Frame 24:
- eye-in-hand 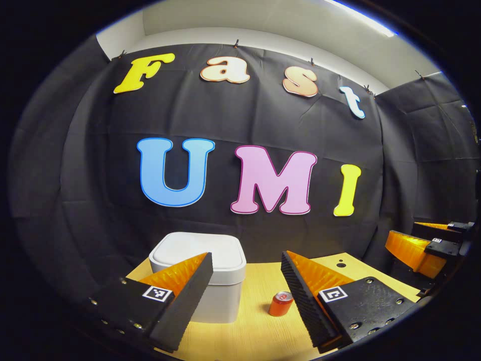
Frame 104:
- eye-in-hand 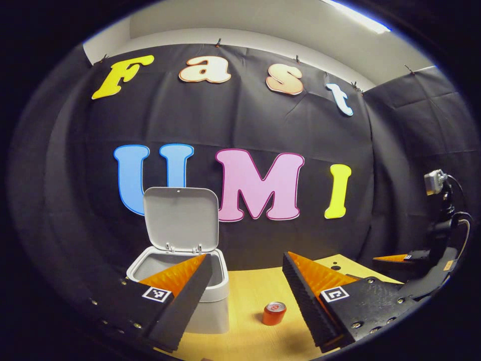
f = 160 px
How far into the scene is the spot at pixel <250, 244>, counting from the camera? 639 millimetres
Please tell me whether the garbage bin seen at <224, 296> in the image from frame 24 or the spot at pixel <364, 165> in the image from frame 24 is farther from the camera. the spot at pixel <364, 165> in the image from frame 24
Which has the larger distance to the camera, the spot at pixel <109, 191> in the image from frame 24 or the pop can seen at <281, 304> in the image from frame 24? the spot at pixel <109, 191> in the image from frame 24
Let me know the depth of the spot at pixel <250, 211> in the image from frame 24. 661 millimetres
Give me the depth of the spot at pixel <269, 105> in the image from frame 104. 644 millimetres
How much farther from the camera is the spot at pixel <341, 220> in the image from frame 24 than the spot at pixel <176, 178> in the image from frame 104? 127 millimetres
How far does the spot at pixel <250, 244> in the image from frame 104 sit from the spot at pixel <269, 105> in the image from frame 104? 705 millimetres
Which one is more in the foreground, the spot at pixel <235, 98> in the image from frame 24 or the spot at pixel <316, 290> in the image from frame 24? the spot at pixel <316, 290> in the image from frame 24
